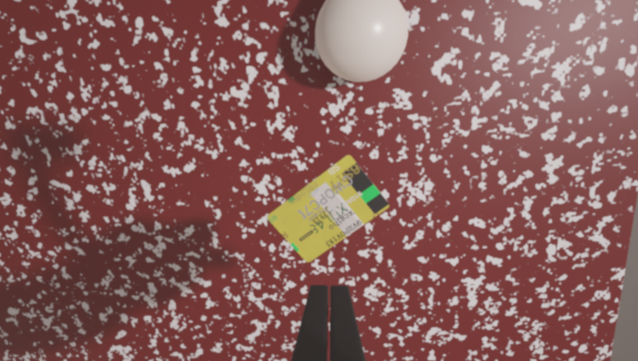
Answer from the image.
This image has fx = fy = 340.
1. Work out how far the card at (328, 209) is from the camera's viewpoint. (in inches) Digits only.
10.6
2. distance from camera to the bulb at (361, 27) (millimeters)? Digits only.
178
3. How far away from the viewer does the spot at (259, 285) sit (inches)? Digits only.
11.7
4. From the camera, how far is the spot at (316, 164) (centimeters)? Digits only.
26.0
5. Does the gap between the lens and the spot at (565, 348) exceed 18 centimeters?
Yes
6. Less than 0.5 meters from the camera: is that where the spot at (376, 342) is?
Yes
